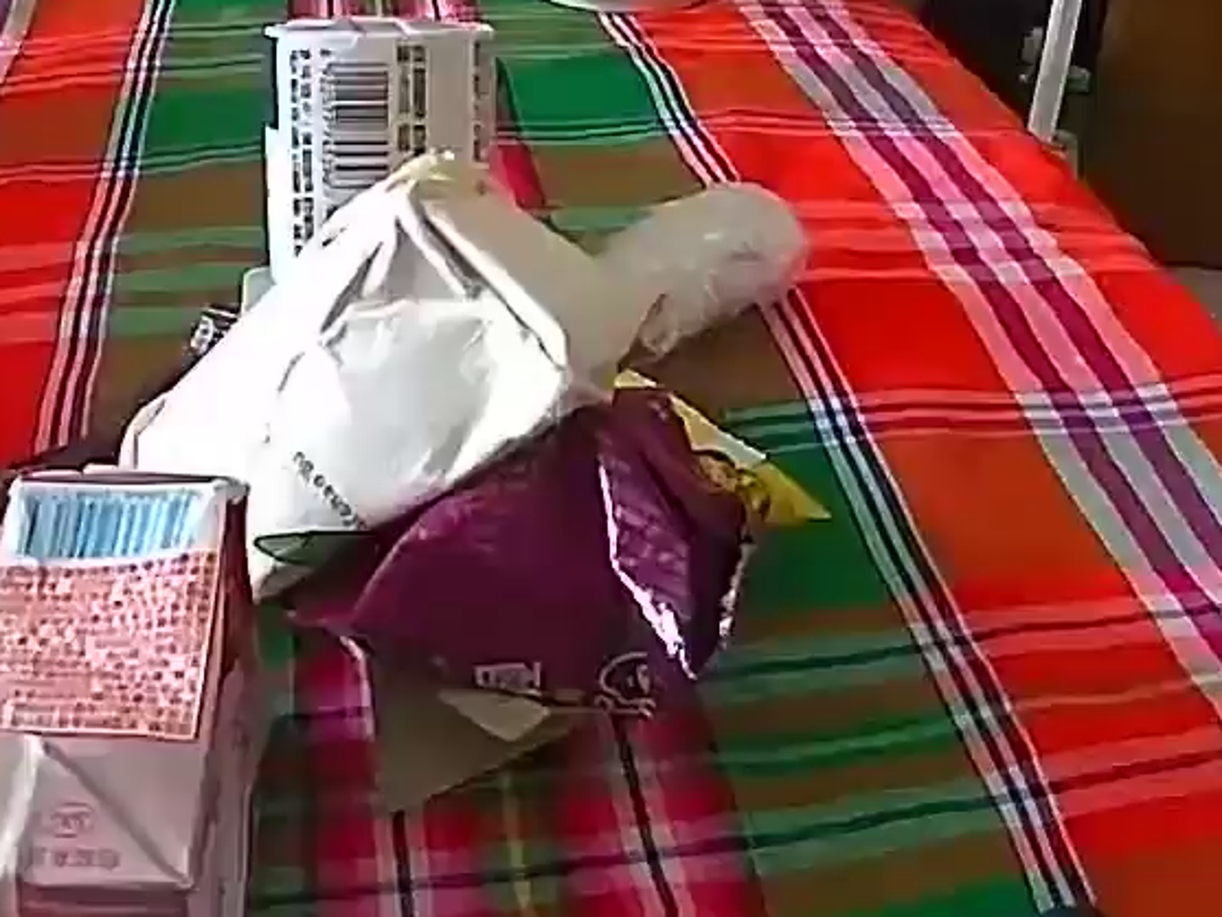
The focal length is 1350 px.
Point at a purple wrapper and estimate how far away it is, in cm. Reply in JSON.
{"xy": [575, 560], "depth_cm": 18.0}
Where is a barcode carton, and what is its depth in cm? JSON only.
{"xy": [378, 121], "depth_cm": 24.9}
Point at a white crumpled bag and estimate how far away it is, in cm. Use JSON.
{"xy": [400, 352], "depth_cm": 17.8}
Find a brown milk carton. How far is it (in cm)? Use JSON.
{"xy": [82, 779], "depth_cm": 14.3}
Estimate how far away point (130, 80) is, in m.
0.406
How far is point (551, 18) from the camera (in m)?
0.442
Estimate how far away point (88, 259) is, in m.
0.318
